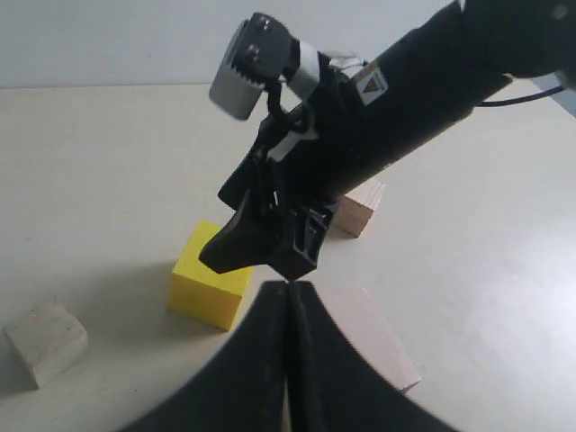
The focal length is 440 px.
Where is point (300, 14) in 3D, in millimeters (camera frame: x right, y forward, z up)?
(19, 626, 255)

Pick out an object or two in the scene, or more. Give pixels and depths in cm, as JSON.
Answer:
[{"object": "largest cube", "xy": [378, 337], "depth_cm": 33.3}, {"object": "grained cube", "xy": [360, 206], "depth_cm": 48.0}, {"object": "yellow cube", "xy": [208, 279], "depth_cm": 35.4}]

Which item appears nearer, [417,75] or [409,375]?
[417,75]

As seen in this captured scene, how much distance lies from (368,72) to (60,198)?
1.122ft

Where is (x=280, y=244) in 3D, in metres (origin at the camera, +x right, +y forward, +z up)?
(-0.004, 0.279, -0.031)

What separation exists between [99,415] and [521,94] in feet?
2.945

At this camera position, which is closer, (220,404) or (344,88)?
(220,404)

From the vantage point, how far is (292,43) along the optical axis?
0.836 ft

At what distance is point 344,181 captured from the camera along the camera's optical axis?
28.2 cm

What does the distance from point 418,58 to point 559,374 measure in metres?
0.390

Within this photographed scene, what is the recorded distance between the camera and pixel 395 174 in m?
0.616

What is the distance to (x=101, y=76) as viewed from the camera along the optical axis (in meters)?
0.584

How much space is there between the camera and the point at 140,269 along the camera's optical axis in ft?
1.366

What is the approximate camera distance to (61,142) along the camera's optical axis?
1.647 ft

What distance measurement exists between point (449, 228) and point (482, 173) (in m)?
0.156

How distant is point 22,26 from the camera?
0.496 m

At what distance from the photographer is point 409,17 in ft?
2.309

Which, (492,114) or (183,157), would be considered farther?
(492,114)
